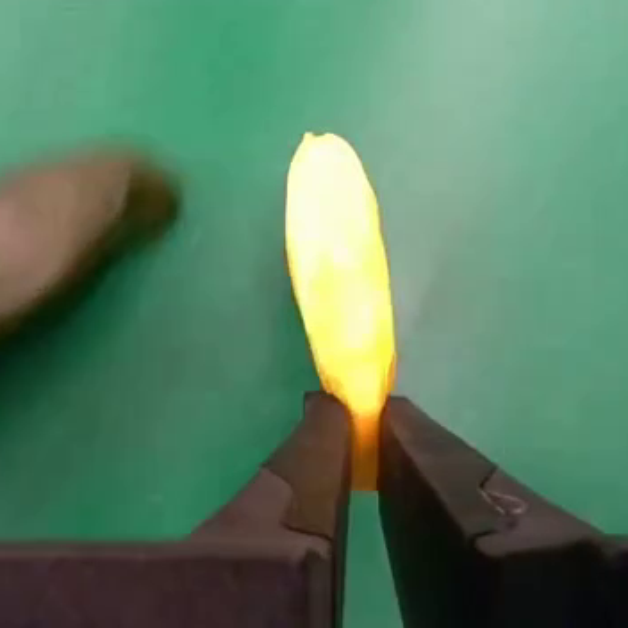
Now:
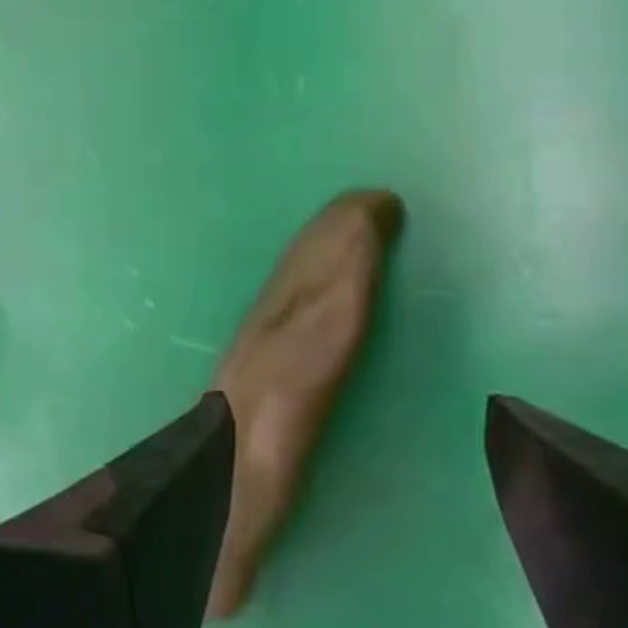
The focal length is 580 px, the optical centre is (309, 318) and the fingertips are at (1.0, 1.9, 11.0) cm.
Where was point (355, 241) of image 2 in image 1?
[103, 204]
